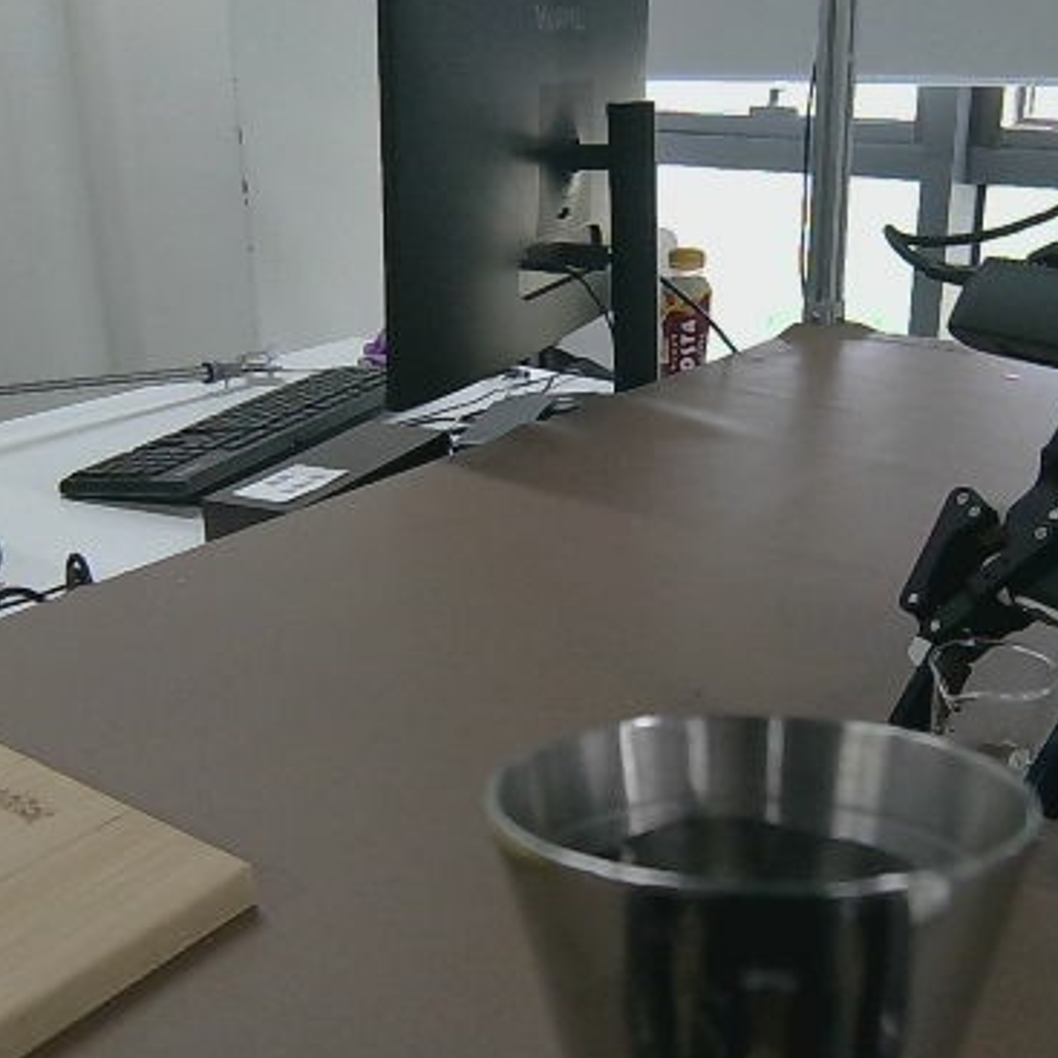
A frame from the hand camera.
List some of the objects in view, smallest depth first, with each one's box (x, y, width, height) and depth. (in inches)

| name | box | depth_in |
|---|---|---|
| black box | [202, 421, 248, 118] | 44.1 |
| black keyboard | [58, 366, 328, 138] | 47.2 |
| plastic bottle | [660, 245, 52, 130] | 55.2 |

